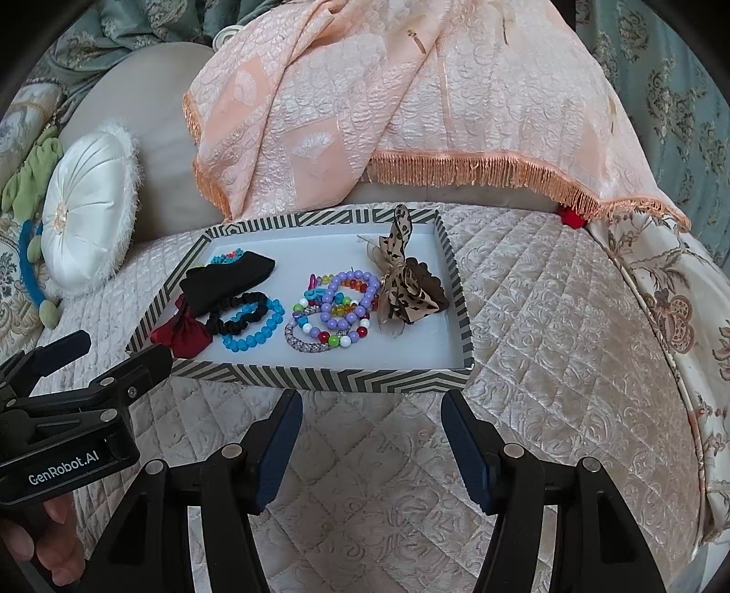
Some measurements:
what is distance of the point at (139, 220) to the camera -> 46 cm.
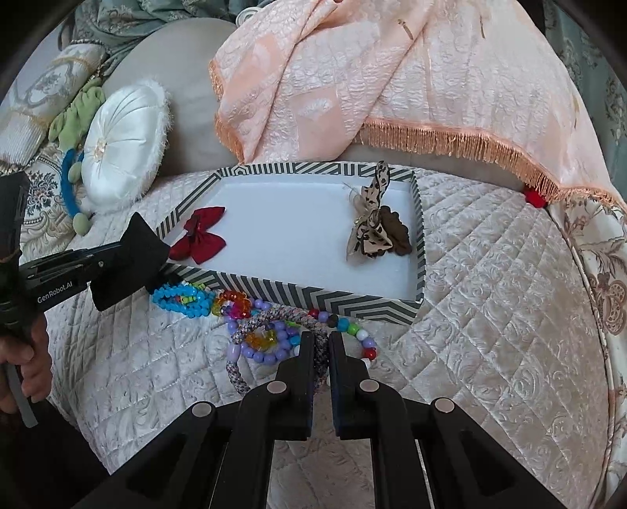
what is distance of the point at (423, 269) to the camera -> 18 cm.
